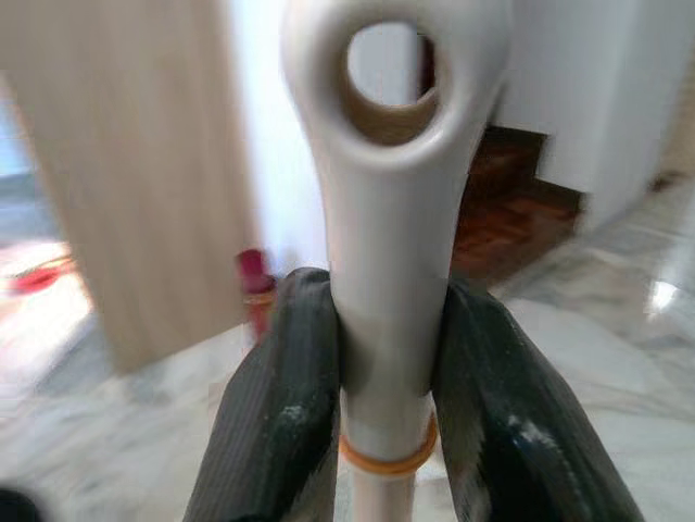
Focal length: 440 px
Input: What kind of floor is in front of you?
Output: A shiny, pale marble-look floor
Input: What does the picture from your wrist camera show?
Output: Two dark gripper fingers hold a cream-coloured pole with a hole near its end and an orange band lower down, in a room with a shiny marble-look floor.
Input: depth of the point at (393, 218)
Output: 6.4 cm
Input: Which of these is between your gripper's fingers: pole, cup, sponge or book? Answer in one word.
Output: Pole
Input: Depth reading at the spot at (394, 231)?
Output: 6.5 cm
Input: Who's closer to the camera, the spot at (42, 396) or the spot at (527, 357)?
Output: the spot at (527, 357)
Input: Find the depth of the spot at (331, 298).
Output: 7.7 cm
